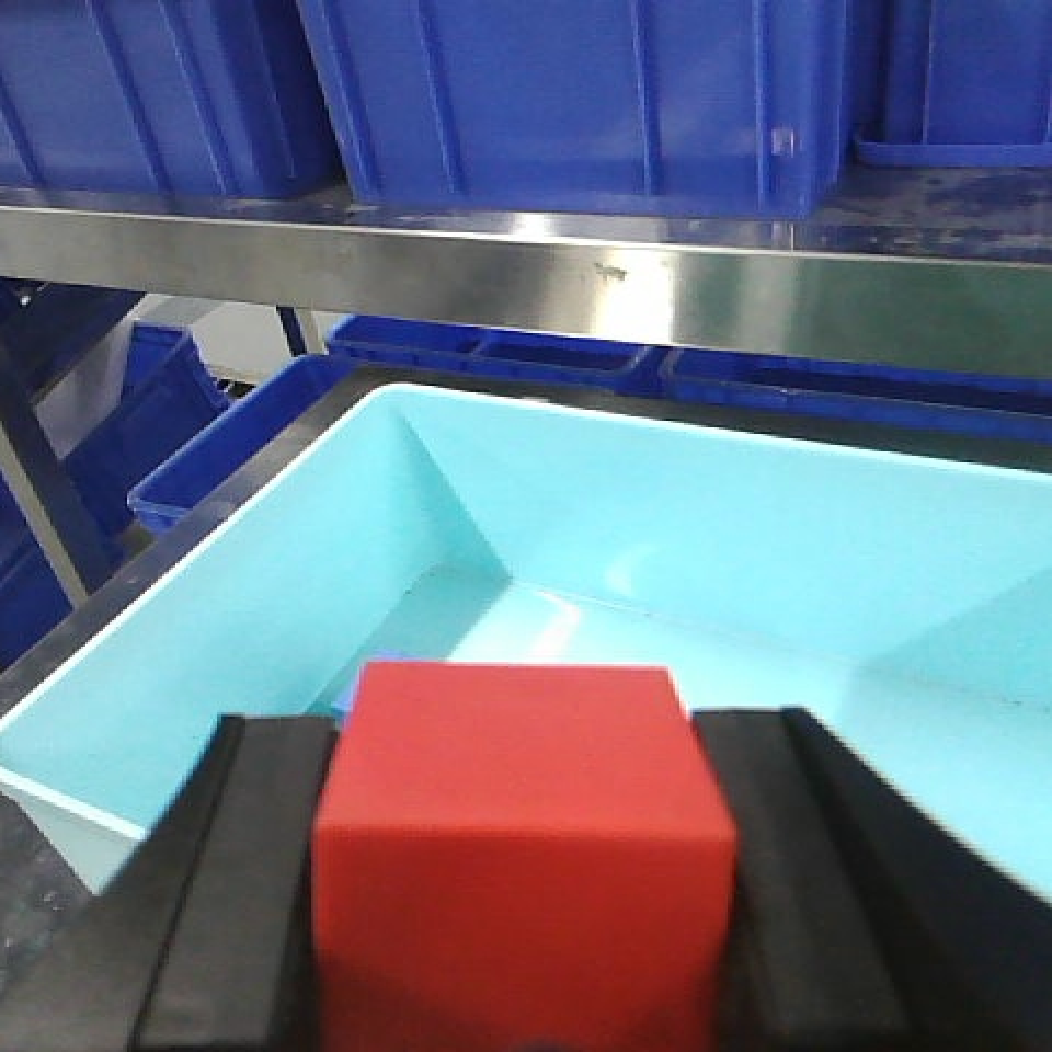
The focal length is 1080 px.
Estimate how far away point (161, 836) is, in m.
0.092
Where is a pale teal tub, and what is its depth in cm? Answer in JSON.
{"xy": [963, 614], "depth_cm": 40.4}
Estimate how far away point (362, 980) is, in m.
0.089
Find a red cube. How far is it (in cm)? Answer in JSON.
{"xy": [524, 838], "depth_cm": 8.5}
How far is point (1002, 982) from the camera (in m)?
0.069
